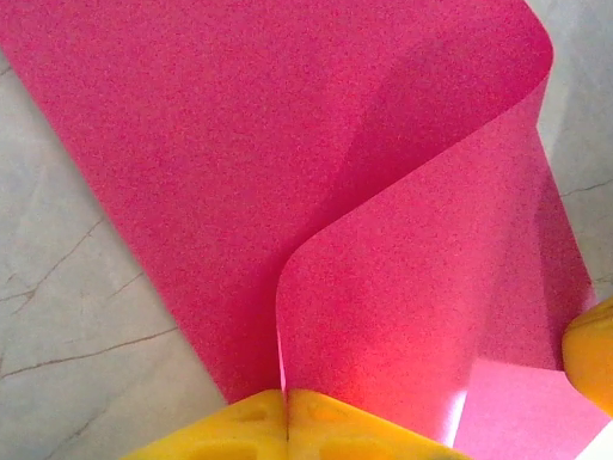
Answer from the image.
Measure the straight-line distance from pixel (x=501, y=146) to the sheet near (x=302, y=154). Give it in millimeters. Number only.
50
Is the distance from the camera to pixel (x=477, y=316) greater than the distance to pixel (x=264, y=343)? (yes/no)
Yes
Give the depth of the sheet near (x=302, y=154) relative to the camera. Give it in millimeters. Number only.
92
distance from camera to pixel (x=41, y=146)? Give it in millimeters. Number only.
74
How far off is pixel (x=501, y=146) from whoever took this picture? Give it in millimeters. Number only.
111
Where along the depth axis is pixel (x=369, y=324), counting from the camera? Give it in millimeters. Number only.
99
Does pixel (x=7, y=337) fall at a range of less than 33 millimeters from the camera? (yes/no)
No
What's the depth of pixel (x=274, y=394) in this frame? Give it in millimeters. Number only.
86
